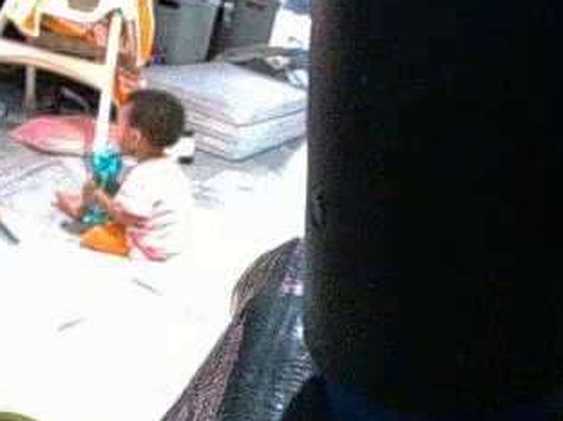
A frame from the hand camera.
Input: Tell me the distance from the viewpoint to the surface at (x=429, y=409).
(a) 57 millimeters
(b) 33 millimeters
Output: a
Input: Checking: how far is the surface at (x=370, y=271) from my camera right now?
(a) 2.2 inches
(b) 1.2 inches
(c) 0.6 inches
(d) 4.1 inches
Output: a
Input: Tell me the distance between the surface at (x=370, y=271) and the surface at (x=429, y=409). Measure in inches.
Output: 0.5 inches
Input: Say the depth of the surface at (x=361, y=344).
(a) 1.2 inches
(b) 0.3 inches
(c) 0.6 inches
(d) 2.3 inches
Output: d
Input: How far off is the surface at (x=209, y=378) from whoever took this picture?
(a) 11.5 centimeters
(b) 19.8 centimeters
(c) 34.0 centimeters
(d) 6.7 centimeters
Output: d
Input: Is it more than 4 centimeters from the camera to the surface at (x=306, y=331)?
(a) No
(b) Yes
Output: b
